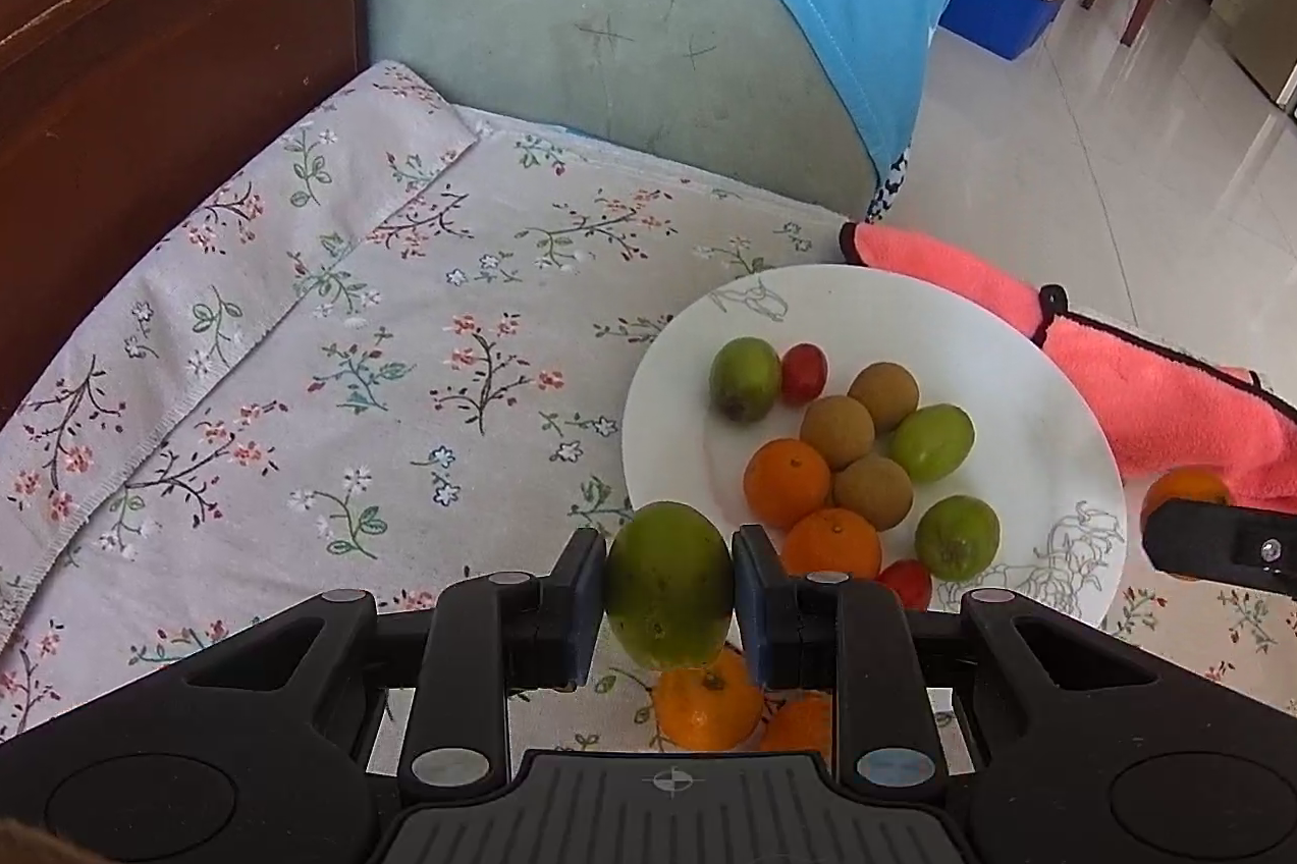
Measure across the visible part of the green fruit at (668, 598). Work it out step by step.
Real size ≈ 3.3 cm
Edge pixels: (668, 502), (668, 669)
Size in the image = 669 − 502 = 167 px
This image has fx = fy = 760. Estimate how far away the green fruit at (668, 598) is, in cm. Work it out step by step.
Distance = focal length × real size / size in the image = 760 × 3.3 / 167 = 15.0 cm
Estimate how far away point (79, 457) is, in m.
0.21
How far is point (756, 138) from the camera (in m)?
0.41
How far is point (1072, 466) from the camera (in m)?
0.29
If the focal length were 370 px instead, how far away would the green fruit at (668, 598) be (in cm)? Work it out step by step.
Distance = focal length × real size / size in the image = 370 × 3.3 / 167 = 7.3 cm
